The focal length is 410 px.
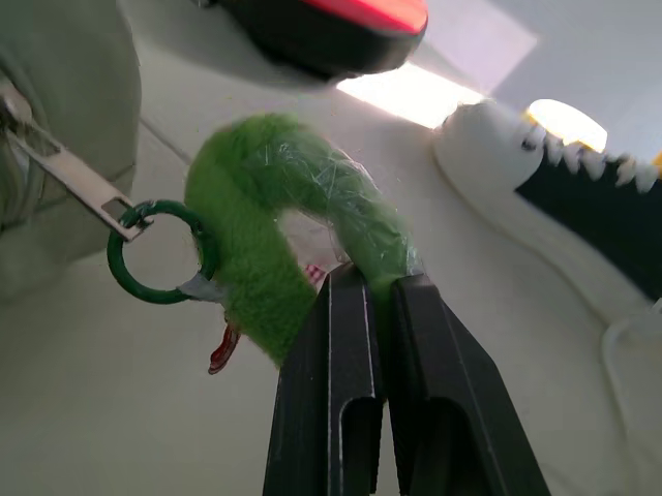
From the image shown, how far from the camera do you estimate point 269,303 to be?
0.09 meters

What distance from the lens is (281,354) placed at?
9.3 centimetres

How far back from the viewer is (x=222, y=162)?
0.10 m

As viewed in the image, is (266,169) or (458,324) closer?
(458,324)

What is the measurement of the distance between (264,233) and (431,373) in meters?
0.05

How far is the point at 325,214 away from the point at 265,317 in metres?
0.03

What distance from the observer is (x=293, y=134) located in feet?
0.35

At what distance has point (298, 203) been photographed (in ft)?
0.33

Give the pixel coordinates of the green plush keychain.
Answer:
[289,222]

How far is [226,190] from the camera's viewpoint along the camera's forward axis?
10.2 centimetres

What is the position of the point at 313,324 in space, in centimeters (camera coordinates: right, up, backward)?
(-0.2, -1.3, -7.0)

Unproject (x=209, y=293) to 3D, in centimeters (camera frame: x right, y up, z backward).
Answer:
(-2.9, -1.2, -10.4)

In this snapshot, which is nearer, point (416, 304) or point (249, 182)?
point (416, 304)

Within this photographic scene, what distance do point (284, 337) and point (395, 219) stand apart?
0.119 ft

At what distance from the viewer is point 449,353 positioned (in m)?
0.06

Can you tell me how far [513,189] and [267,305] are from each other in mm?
264

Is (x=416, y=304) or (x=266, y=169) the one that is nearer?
(x=416, y=304)

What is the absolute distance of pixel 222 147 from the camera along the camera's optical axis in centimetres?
10.6
